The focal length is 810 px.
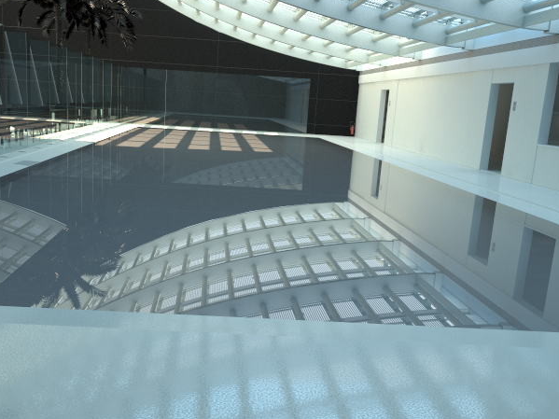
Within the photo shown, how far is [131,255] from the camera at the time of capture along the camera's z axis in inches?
303

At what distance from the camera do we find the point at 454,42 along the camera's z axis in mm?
23547

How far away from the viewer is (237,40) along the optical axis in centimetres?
4247

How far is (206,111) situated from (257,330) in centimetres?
3678

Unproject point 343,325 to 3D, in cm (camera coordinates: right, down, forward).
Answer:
(45, 80, 564)

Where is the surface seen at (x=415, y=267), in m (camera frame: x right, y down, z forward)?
(1.34, 0.57, 8.06)

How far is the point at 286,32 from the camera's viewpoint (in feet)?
118

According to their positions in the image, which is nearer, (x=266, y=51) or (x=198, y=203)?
(x=198, y=203)

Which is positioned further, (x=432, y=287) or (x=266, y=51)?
(x=266, y=51)

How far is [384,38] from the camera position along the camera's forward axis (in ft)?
99.8

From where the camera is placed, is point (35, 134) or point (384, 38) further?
point (384, 38)

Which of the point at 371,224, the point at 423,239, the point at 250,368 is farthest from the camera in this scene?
the point at 371,224

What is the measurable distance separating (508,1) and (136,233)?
40.3ft

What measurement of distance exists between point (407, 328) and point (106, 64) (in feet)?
103

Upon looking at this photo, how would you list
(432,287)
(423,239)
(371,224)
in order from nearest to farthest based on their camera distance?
(432,287), (423,239), (371,224)

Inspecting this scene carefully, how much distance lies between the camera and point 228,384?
4137mm

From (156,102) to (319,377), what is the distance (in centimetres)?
3791

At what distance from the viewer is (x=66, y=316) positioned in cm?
533

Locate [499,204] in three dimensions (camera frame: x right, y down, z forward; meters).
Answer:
(3.83, -0.05, 14.55)

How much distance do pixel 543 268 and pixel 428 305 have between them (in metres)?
2.56

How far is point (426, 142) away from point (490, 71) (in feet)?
20.5

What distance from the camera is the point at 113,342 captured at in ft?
15.5

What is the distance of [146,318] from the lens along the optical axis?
5.43 meters
